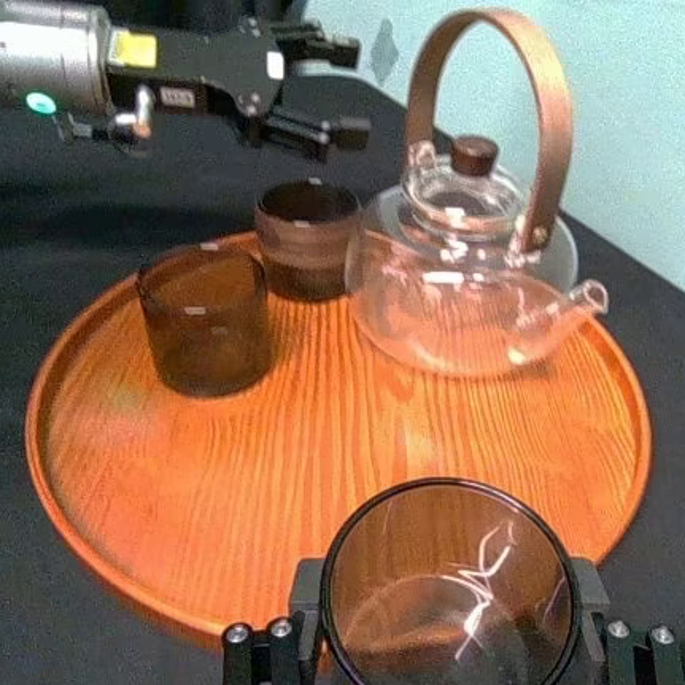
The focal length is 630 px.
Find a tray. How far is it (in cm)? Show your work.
Pixel: (310, 479)
Edge pixels: (27, 443), (640, 497)
Apparent size = √((640 − 27)² + (497 − 443)²) = 615 px
Actual size ≈ 28.7 cm
Depth = focal length × actual size ÷ apparent size = 630 × 28.7 ÷ 615 = 29.4 cm
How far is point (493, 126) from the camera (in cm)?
65.0
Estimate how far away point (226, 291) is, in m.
0.367
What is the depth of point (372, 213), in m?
0.373
